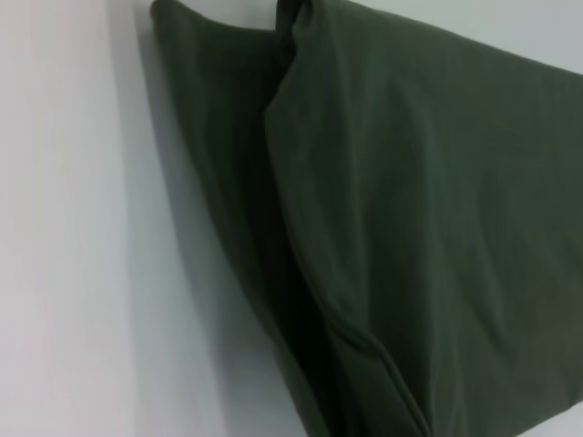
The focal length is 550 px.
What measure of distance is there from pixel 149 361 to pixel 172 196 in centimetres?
5.8

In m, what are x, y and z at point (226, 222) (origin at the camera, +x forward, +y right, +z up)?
(0.207, -0.022, 0.000)

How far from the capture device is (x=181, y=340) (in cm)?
19.2

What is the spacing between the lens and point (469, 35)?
1.084ft

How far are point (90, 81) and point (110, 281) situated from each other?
68mm

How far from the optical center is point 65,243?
0.175 m

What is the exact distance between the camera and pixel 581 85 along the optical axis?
37.0cm

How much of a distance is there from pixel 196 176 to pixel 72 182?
0.045 metres

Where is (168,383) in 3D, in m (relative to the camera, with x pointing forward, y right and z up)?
(0.186, -0.039, -0.054)

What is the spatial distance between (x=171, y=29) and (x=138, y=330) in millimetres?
110

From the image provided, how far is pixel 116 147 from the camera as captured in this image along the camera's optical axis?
190 millimetres

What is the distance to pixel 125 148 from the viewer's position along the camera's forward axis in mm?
192

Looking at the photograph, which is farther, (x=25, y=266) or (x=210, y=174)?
(x=210, y=174)

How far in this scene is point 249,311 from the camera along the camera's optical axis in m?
0.211

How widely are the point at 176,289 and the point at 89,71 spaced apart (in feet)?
0.262

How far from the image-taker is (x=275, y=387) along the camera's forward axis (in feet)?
0.694

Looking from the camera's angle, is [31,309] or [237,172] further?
[237,172]

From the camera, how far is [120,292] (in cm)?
18.2

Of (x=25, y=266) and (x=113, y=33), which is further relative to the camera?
(x=113, y=33)

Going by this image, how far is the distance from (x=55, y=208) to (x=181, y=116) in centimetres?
5.8

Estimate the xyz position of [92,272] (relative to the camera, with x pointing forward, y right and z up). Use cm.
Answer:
(17.8, -6.1, -1.6)
